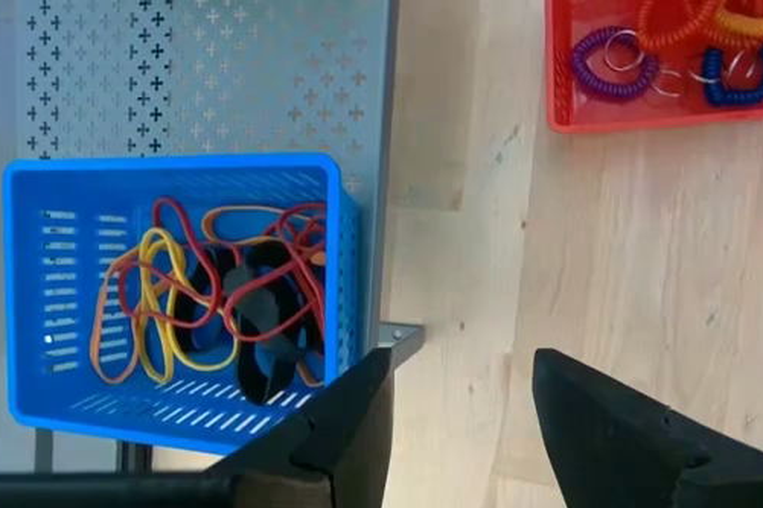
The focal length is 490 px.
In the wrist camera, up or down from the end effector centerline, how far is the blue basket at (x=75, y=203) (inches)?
0.5 up
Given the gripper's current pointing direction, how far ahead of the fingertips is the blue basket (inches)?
4.9
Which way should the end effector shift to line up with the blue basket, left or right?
left
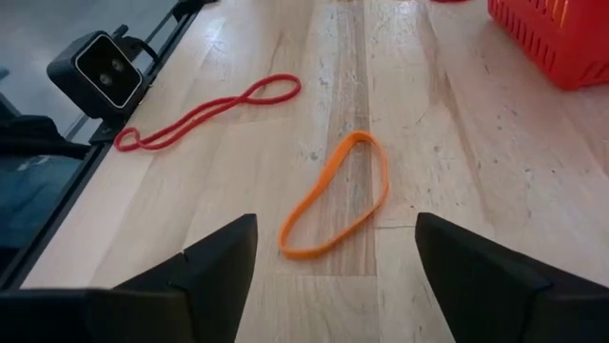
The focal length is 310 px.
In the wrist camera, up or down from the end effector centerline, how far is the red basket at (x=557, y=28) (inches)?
2.7 up
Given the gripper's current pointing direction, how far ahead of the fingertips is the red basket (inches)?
2.5
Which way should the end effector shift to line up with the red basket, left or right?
right
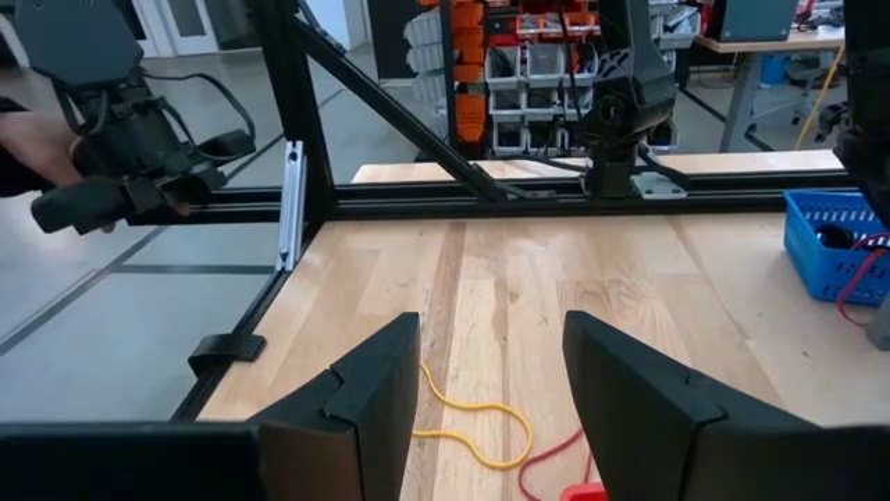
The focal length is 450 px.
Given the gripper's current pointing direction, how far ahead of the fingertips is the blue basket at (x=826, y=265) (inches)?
9.6
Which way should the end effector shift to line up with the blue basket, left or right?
right
